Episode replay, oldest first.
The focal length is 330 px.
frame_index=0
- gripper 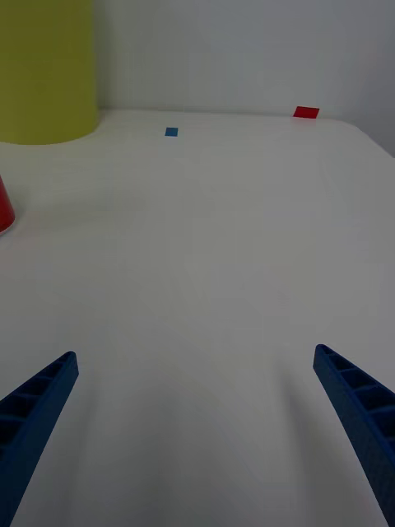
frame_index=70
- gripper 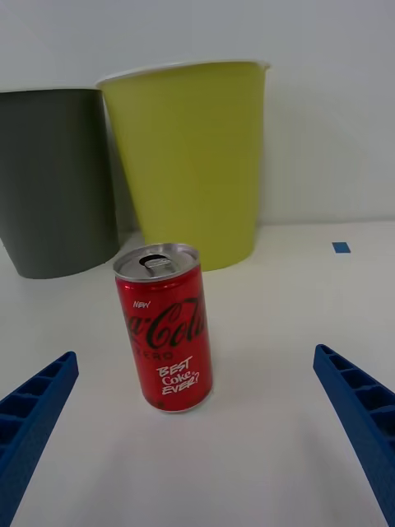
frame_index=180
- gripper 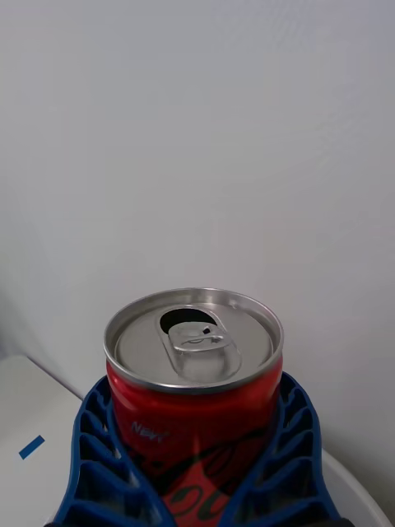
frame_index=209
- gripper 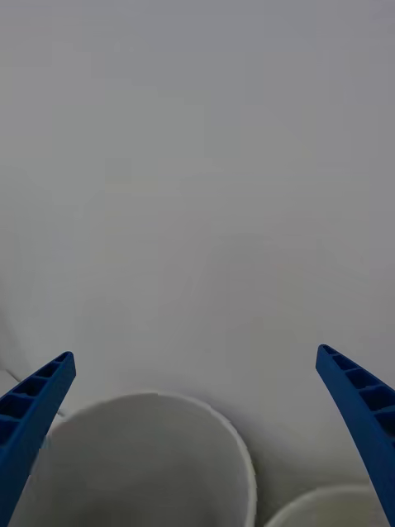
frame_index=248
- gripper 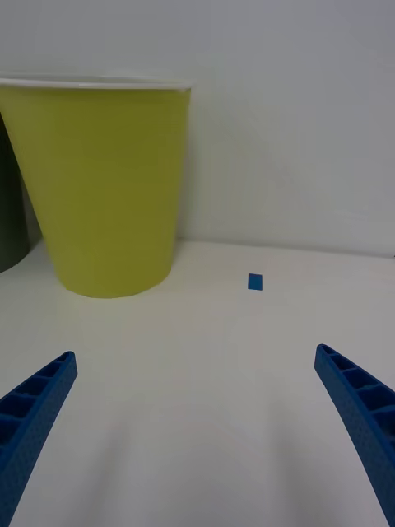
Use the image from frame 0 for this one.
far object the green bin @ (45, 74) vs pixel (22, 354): The green bin @ (45, 74).
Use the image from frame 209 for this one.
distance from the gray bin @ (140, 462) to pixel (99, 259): 0.25 meters.
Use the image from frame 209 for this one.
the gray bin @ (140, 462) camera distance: 0.36 meters.
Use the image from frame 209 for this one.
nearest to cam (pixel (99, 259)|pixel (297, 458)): Pixel (297, 458).
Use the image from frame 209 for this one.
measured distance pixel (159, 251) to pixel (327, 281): 0.18 meters.
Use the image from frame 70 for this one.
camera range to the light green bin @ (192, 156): 0.34 meters.
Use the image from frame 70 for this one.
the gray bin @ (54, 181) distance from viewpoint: 0.39 meters.
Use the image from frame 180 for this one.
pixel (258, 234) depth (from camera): 0.22 meters.
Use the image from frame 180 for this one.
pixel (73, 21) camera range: 0.23 meters.
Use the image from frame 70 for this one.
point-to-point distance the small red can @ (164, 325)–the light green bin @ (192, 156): 0.22 meters.
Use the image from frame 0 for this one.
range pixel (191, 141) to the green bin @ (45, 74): 0.20 meters.
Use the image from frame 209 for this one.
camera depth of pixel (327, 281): 0.24 meters.
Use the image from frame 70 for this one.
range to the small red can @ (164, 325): 0.18 meters.
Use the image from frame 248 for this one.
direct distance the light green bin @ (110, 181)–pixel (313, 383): 0.27 meters.
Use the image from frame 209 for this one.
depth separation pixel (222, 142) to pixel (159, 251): 0.08 meters.
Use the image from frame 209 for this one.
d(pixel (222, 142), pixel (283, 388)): 0.23 meters.
